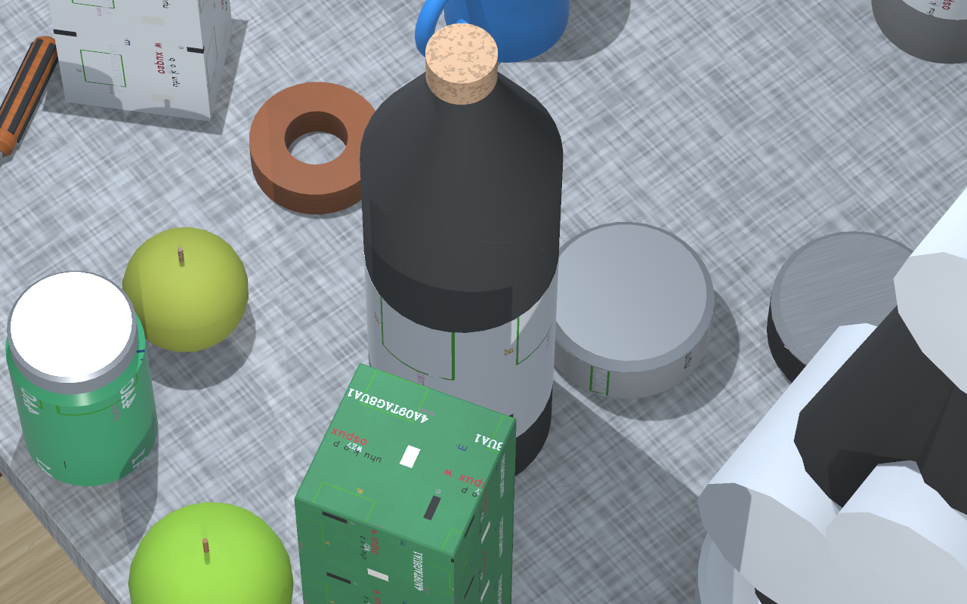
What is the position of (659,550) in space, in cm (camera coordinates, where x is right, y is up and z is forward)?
(8.4, -11.9, 170.6)

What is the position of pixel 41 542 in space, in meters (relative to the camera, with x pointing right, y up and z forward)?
(-0.335, -0.182, 2.705)

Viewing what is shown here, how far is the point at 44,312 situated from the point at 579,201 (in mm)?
301

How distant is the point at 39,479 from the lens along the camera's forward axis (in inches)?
67.84

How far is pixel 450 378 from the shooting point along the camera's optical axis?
1.623m

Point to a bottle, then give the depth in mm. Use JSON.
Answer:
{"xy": [465, 235], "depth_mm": 1518}

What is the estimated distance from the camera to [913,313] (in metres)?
1.327

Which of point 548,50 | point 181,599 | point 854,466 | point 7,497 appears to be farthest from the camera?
point 7,497

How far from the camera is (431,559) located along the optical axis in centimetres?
147.5

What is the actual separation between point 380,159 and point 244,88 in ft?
1.072

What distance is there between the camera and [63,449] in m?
1.684

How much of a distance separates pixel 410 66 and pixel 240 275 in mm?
175

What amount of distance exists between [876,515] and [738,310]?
0.349 meters

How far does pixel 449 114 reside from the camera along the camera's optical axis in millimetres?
1487

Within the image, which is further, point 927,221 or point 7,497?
point 7,497

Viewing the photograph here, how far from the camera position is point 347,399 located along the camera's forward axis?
150.0 cm

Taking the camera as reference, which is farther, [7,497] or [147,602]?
[7,497]

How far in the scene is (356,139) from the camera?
1.800 metres
